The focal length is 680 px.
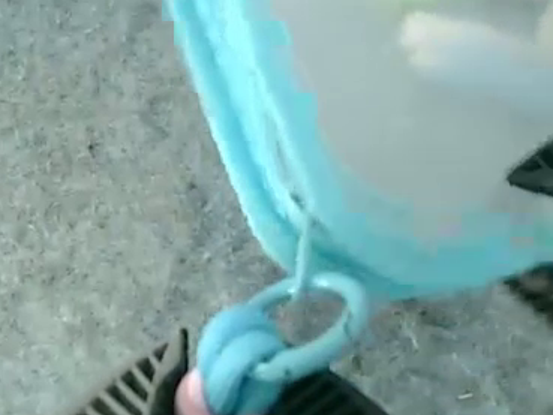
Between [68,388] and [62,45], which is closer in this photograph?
[68,388]

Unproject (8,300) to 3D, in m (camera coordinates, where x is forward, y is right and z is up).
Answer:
(0.258, -0.103, -0.036)

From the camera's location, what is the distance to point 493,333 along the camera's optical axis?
219 mm

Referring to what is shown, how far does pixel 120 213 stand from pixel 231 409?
0.542 feet

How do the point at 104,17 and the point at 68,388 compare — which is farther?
the point at 104,17

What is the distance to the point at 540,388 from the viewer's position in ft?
0.69

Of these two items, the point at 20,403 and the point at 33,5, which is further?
the point at 33,5

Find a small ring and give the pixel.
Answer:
(316,312)

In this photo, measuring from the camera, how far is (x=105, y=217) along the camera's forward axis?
0.854 ft

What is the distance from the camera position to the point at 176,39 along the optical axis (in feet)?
0.91

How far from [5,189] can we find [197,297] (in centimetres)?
9.5

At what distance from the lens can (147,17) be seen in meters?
0.28

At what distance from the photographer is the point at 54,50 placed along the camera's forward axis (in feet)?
0.95

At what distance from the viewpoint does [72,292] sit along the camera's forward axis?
254mm

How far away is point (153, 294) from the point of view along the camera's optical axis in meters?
0.25

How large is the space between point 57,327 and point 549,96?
0.629 feet

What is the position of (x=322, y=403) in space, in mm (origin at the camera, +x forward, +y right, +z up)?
(104, 7, -30)
